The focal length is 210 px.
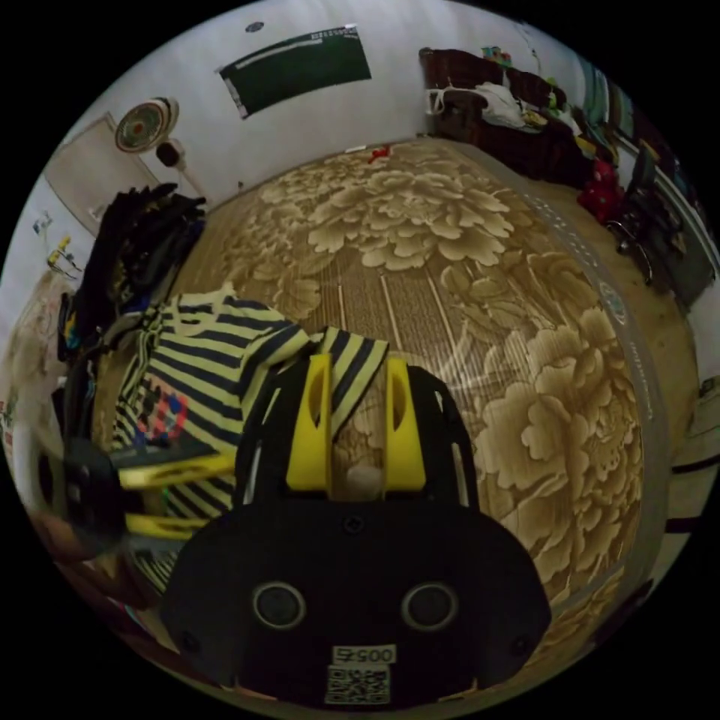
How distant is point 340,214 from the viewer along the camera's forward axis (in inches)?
17.15

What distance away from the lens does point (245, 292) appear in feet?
1.370

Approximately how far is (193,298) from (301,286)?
1.219 ft

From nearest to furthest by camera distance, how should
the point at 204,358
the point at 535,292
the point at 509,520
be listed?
the point at 509,520 < the point at 535,292 < the point at 204,358

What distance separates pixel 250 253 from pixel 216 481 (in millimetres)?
535

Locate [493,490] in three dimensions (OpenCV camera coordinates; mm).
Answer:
(176, 162, 212)

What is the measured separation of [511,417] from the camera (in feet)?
0.771

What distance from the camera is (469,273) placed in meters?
0.310

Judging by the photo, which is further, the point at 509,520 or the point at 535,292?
the point at 535,292

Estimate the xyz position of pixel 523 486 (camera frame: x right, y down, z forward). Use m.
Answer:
(0.220, 0.161, 0.203)

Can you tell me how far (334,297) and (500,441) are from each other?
338 millimetres

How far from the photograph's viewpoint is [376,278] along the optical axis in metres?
0.345

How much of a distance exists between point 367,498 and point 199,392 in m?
0.368

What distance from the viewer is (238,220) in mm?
583

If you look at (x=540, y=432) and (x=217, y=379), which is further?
(x=217, y=379)

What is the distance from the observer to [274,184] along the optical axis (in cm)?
62.8

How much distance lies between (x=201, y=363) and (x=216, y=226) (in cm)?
65.7

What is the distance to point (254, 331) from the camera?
355mm

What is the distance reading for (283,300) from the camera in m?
0.378

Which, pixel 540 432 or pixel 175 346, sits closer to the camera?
pixel 540 432

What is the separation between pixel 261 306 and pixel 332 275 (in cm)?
14.8

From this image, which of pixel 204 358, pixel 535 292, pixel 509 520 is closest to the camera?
pixel 509 520

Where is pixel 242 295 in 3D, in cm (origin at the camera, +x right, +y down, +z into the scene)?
(-26.0, -15.9, 41.7)
